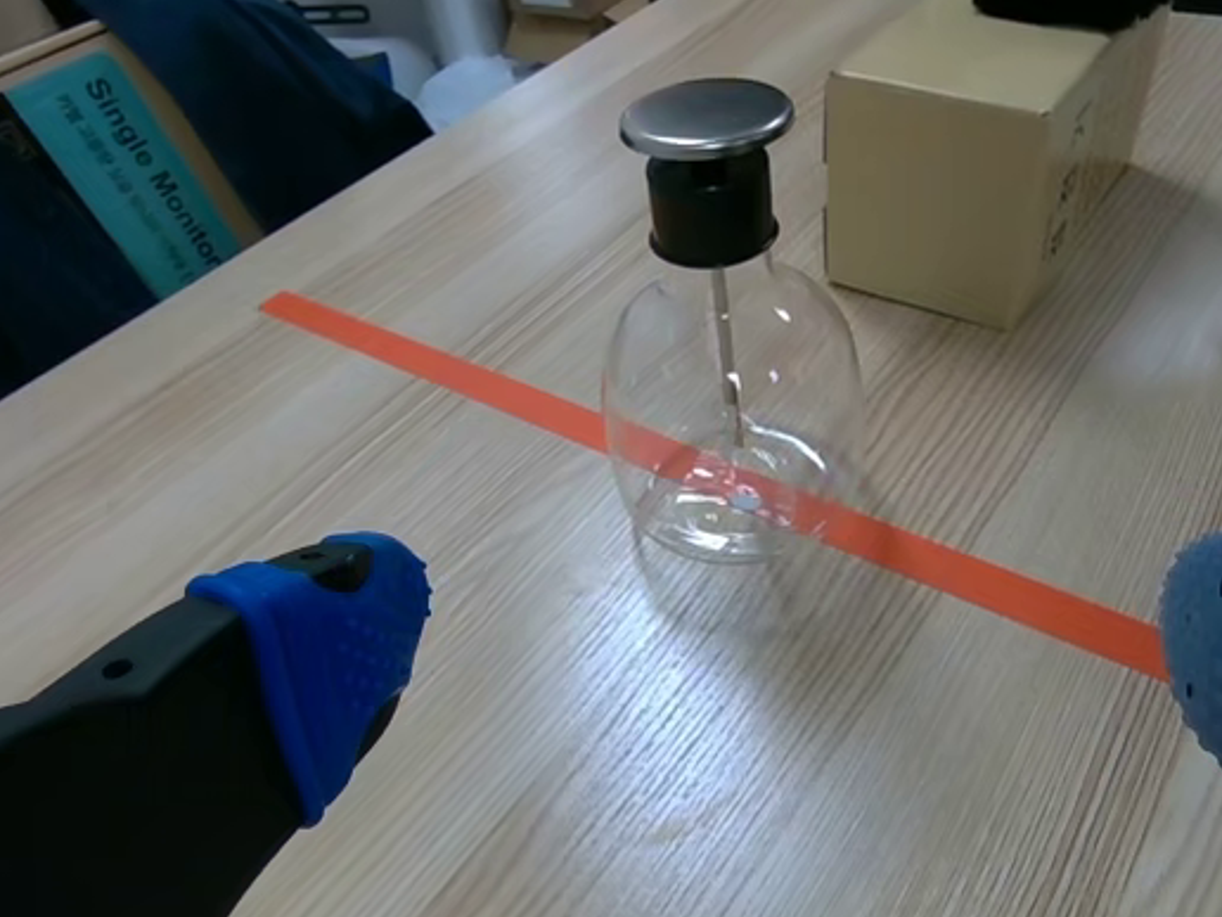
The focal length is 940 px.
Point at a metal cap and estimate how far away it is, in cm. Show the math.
Location: (706, 119)
Endpoints: (621, 119), (792, 119)
Span in the image = 792 - 621 = 171 px
Physical span ≈ 4.8 cm
Distance from the camera = focal length * physical span / span in the image = 940 * 4.8 / 171 = 26.4 cm
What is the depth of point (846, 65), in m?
0.389
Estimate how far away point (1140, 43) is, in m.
0.427
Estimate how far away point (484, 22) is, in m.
2.346
